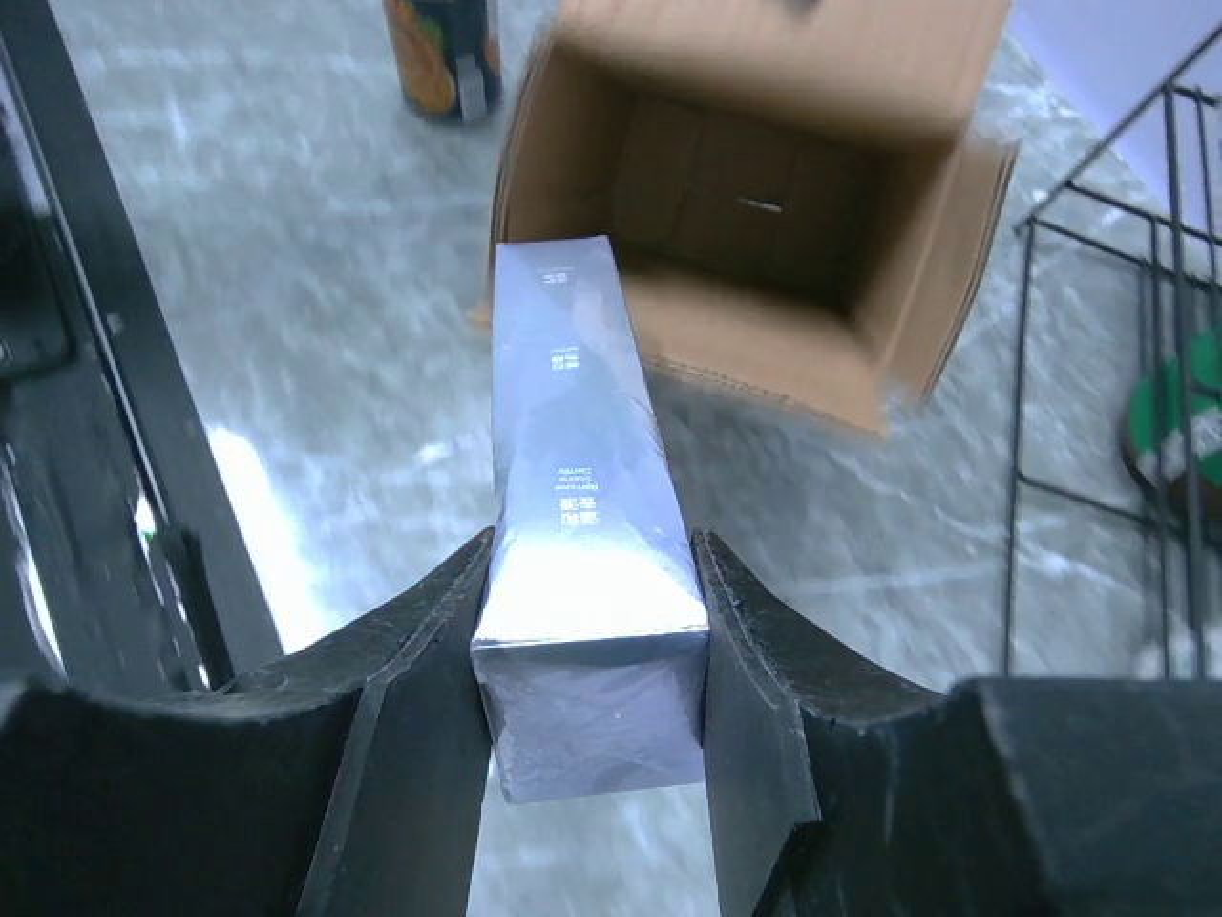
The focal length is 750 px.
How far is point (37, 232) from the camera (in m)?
0.479
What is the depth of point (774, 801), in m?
0.063
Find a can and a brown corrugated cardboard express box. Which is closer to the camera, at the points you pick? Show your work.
Can: pixel (443, 39), depth ≈ 47.1 cm
Brown corrugated cardboard express box: pixel (778, 163), depth ≈ 37.0 cm
Compare the depths: 37.0 < 47.1
Closer to the camera: brown corrugated cardboard express box
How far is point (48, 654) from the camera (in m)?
0.387
